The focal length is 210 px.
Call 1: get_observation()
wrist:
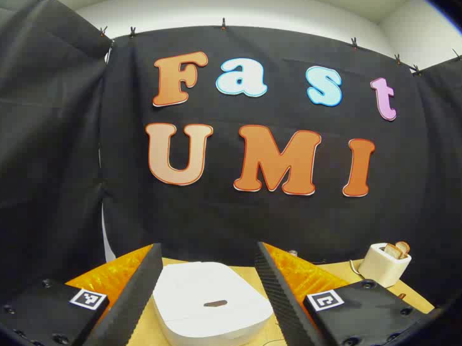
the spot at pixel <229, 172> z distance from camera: 33.2 inches
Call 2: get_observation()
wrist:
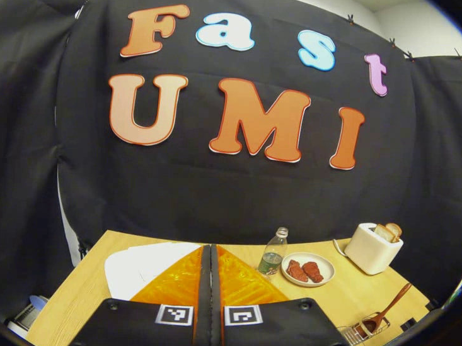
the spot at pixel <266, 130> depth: 28.2 inches
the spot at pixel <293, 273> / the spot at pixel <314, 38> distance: 41.4 inches
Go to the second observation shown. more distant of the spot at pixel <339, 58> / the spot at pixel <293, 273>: the spot at pixel <339, 58>
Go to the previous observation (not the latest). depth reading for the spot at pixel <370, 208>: 32.5 inches
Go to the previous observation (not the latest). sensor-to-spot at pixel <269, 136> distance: 32.2 inches
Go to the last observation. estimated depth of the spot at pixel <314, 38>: 25.5 inches
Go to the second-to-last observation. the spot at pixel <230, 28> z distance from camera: 31.6 inches
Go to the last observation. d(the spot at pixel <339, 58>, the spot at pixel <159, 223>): 45.8 inches
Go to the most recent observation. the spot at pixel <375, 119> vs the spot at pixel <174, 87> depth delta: 4.8 inches
